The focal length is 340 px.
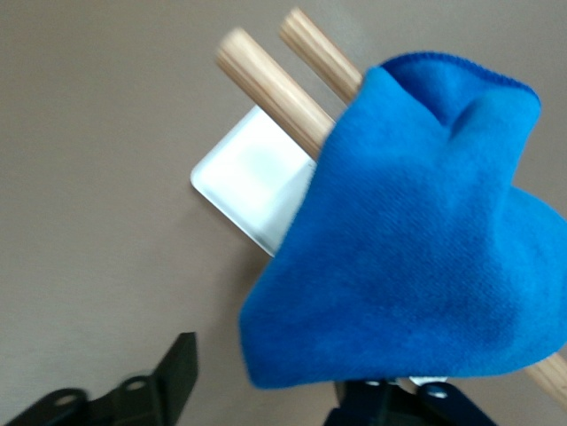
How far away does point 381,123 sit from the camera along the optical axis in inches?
4.40

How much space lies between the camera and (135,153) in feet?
0.763

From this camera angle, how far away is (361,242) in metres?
0.101

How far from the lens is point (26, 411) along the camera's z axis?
9.9 cm

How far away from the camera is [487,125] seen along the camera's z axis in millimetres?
124

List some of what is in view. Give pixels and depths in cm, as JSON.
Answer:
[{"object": "rods", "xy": [266, 84], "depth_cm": 11.3}, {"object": "towel", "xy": [416, 257], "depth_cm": 9.9}]

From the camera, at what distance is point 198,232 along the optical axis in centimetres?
23.6

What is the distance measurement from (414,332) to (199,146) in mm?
189

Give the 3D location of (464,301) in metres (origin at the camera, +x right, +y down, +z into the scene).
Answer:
(0.053, 0.025, 0.101)

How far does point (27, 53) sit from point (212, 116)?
4.93 inches

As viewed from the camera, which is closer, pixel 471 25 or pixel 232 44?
pixel 232 44

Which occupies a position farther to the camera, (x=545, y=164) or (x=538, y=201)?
(x=545, y=164)

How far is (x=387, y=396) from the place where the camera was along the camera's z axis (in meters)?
0.108

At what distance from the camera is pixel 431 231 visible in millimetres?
97

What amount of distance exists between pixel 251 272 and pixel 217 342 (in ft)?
0.169

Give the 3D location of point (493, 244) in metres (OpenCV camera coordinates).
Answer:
(0.060, 0.008, 0.099)

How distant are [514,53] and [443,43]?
0.229 feet
